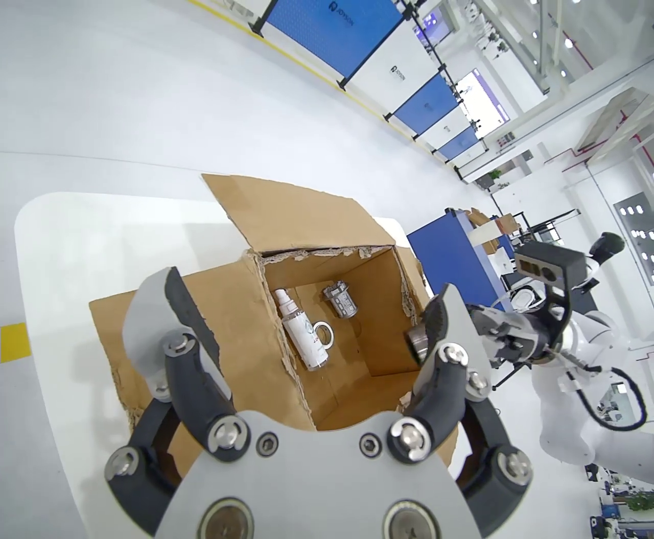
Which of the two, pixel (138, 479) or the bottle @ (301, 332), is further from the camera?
The bottle @ (301, 332).

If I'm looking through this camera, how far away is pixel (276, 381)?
18.8 centimeters.

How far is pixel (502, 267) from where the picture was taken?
223.6 centimeters.

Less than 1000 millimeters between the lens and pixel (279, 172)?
Nope.

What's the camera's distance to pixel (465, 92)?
482.4 centimeters.

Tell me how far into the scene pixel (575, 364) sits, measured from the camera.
27.8 centimeters.

